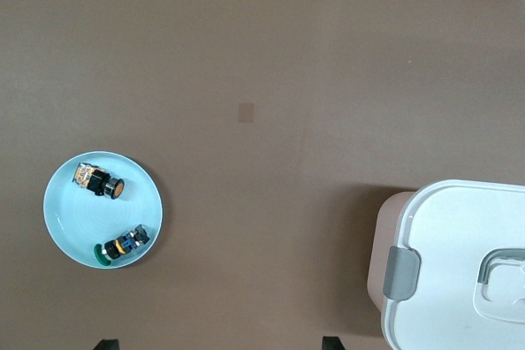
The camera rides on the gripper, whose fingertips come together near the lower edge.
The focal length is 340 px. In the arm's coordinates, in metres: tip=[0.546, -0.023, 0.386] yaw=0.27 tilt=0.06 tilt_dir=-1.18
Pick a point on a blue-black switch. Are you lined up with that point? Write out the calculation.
Blue-black switch: at (120, 247)
Spot straight below the gripper: (236, 217)
Error right in the picture ≈ -0.177 m
Error up in the picture ≈ -0.036 m
Picture right, in the arm's axes = (cos(yaw), sin(yaw)) = (cos(0.27), sin(0.27)) = (0.964, 0.267)
Picture up, in the arm's axes = (-sin(yaw), cos(yaw)) = (-0.267, 0.964)
Move = error right × picture right + error up × picture up = -0.177 × (0.964, 0.267) + (-0.036) × (-0.267, 0.964) = (-0.161, -0.082) m
New position = tip + move = (0.546, -0.023) + (-0.161, -0.082) = (0.385, -0.105) m
Distance to move = √((-0.161)² + (-0.082)²) = 0.181 m
Lined up (within 0.02 m)? 0.181 ≥ 0.02, so no
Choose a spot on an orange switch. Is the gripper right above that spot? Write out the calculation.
Orange switch: at (98, 182)
Spot straight below the gripper: (236, 217)
Error right in the picture ≈ -0.206 m
Error up in the picture ≈ 0.061 m
Picture right, in the arm's axes = (cos(yaw), sin(yaw)) = (cos(0.27), sin(0.27)) = (0.964, 0.267)
Picture up, in the arm's axes = (-sin(yaw), cos(yaw)) = (-0.267, 0.964)
Move = error right × picture right + error up × picture up = -0.206 × (0.964, 0.267) + 0.061 × (-0.267, 0.964) = (-0.215, 0.004) m
New position = tip + move = (0.546, -0.023) + (-0.215, 0.004) = (0.331, -0.019) m
Distance to move = √((-0.215)² + 0.004²) = 0.215 m
Lined up (within 0.02 m)? 0.215 ≥ 0.02, so no
